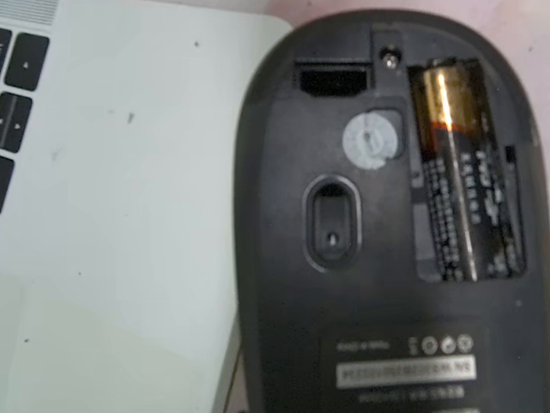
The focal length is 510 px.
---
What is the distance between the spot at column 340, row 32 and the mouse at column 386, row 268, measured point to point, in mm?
41
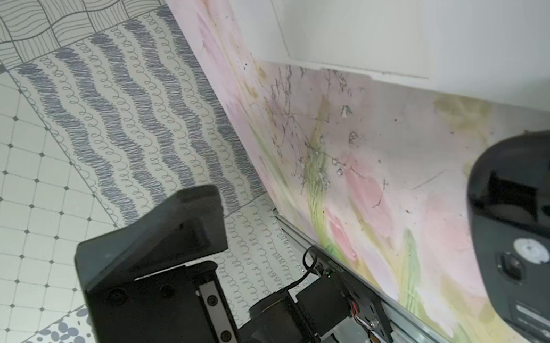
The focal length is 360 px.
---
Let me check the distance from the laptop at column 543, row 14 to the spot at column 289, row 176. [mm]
388
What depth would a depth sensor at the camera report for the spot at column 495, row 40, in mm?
104
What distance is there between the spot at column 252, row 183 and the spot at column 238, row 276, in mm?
187
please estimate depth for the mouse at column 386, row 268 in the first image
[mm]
86
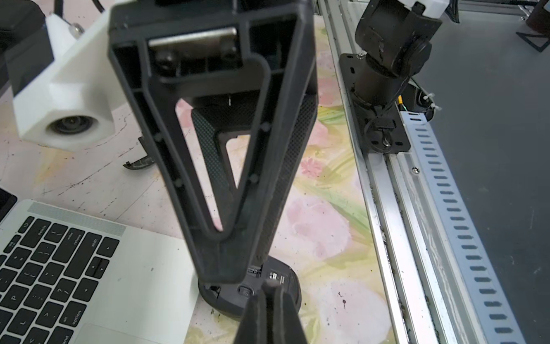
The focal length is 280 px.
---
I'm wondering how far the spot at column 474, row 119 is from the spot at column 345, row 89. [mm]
210
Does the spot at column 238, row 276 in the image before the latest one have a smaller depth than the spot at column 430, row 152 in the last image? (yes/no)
no
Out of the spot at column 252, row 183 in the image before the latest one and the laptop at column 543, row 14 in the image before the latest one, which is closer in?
laptop at column 543, row 14 in the image before the latest one
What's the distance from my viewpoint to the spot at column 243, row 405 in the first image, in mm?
140
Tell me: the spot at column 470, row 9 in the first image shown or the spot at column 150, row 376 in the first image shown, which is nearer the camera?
spot at column 470, row 9 in the first image shown
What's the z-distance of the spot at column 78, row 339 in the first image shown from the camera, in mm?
163
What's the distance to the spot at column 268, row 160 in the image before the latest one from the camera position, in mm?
546
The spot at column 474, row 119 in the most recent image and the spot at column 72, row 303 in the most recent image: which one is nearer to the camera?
spot at column 72, row 303 in the most recent image
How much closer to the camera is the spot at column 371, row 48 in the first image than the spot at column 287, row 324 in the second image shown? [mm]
341
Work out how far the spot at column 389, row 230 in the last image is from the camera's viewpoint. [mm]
338
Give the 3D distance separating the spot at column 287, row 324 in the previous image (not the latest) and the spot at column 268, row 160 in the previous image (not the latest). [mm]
223
